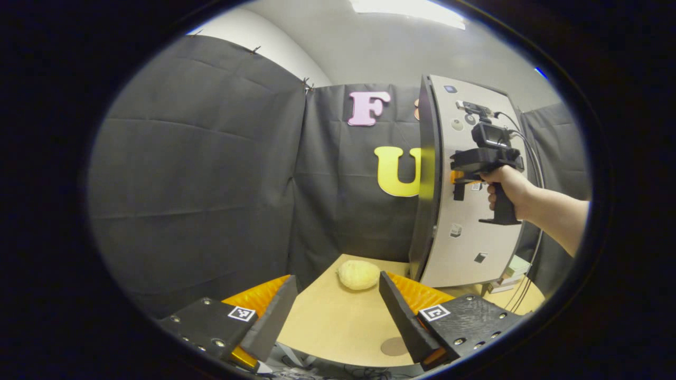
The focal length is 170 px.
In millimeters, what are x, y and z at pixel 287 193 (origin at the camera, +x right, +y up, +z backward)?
(-305, -12, -991)

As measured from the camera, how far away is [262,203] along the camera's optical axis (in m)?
0.841

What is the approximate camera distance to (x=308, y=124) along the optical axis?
3.558 feet

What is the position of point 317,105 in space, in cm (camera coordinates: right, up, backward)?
(-14.5, 73.1, -109.2)

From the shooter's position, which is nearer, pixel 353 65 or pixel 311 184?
pixel 311 184

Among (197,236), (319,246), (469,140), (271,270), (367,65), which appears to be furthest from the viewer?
(367,65)

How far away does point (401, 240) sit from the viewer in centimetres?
88.1

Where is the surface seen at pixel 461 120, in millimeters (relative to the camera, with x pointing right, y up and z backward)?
(379, 249, -367)

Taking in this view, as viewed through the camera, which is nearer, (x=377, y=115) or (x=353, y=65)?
(x=377, y=115)

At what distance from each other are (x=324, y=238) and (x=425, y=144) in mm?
850

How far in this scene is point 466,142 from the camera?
369mm

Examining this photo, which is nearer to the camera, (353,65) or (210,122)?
(210,122)

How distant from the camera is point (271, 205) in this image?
89.4 centimetres

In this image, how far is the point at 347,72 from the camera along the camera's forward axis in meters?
2.070

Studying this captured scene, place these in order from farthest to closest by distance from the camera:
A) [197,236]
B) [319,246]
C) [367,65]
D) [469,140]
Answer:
[367,65] > [319,246] > [197,236] > [469,140]

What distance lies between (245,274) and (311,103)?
1354 mm

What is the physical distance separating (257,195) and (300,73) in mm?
1763

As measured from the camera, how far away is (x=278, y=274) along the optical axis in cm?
89.2

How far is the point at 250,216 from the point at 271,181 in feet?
0.820

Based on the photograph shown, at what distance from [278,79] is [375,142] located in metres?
0.858

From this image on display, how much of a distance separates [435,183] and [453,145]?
141 millimetres

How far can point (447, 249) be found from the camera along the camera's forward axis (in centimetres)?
41.2

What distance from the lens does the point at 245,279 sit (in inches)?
27.63
